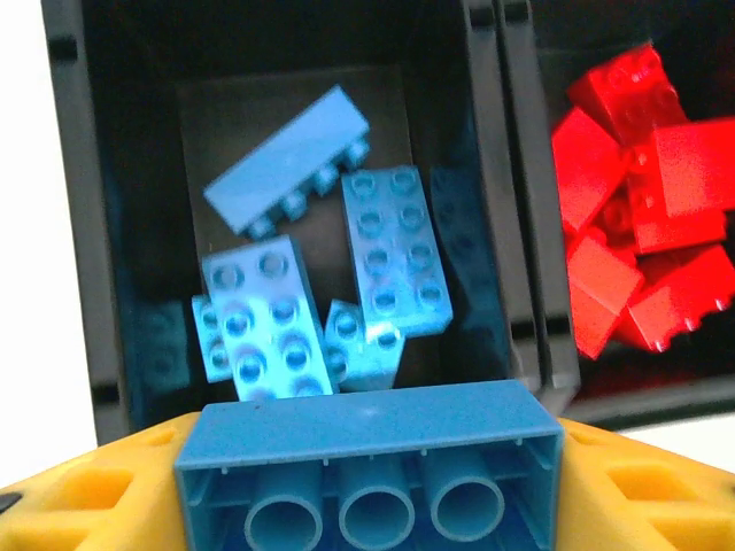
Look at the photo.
Relative to the camera, is the surface at (x=419, y=370) nearer than the surface at (x=31, y=503)? Write 1 for yes and 0 for no.
Answer: 0
Distance between the surface at (x=419, y=370) and the blue brick at (x=368, y=442) please
Answer: ~12.4cm
At what distance from the camera does the blue brick at (x=368, y=442) appear?
Answer: About 7.4cm from the camera.
Give me the depth of the surface at (x=307, y=447).
Answer: The surface at (x=307, y=447) sits about 7.4cm away.
closer to camera: the surface at (x=557, y=305) or the surface at (x=296, y=506)?
Answer: Pretty sure it's the surface at (x=296, y=506).
